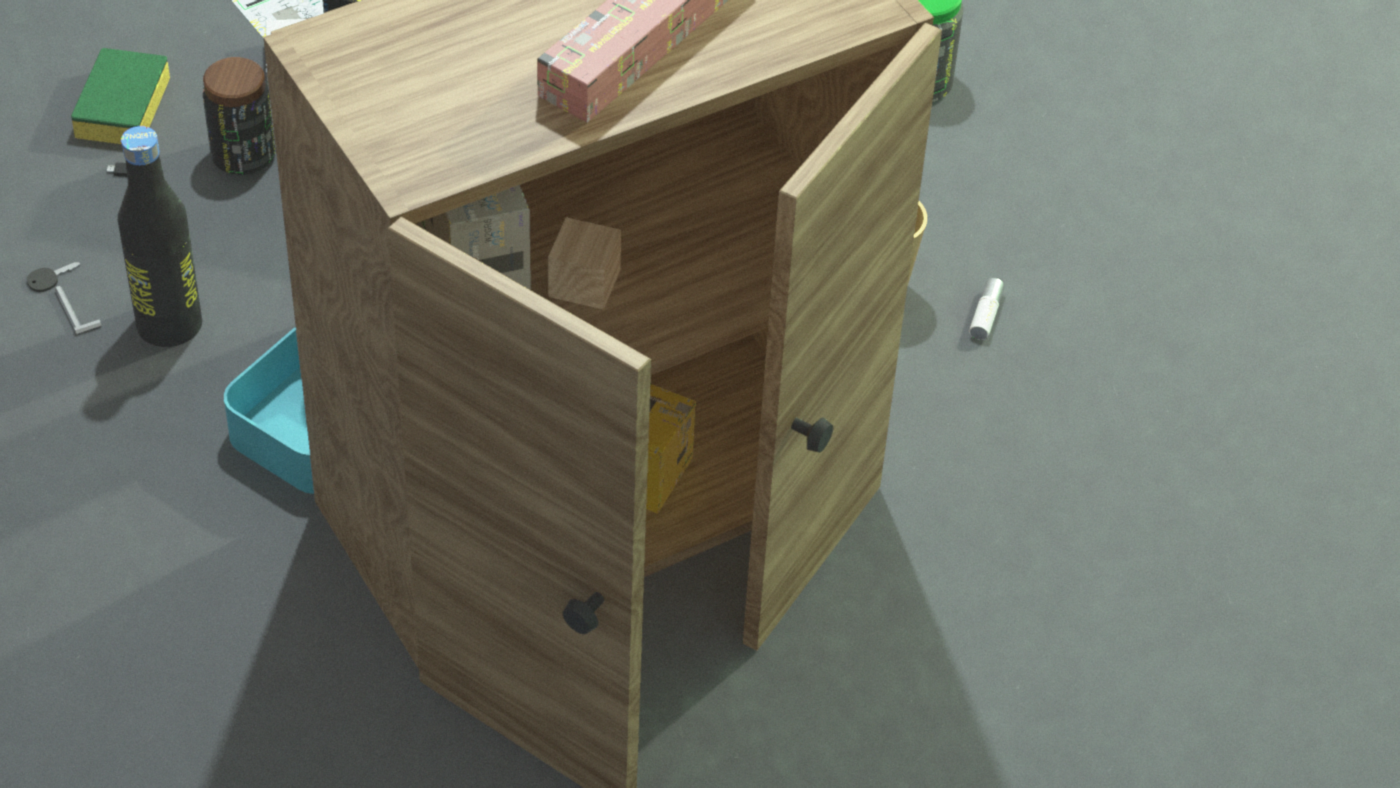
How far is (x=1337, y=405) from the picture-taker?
2477mm

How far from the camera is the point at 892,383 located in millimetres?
2283

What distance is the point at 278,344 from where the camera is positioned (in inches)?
94.82

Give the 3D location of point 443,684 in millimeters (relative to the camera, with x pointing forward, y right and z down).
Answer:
(2213, -208, 236)

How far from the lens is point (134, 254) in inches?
93.99

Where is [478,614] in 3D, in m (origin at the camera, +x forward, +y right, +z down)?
(2.102, -0.171, 0.170)

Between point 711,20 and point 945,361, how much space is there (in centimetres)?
60.0

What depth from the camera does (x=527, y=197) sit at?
7.315 ft

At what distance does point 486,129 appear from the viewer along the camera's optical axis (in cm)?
190.6

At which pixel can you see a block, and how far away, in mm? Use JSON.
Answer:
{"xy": [584, 263], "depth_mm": 2119}

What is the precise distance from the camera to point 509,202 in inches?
76.57

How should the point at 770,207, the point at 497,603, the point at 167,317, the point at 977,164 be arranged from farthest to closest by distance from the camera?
the point at 977,164
the point at 167,317
the point at 770,207
the point at 497,603

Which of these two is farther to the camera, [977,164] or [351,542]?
[977,164]

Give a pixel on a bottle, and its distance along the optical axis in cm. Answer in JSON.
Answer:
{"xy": [156, 247], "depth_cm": 237.7}

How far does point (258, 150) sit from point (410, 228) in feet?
2.633

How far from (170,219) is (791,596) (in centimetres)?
63.2

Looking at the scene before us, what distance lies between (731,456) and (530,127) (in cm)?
56.0

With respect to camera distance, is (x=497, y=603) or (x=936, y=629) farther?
(x=936, y=629)

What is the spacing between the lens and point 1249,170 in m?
2.677
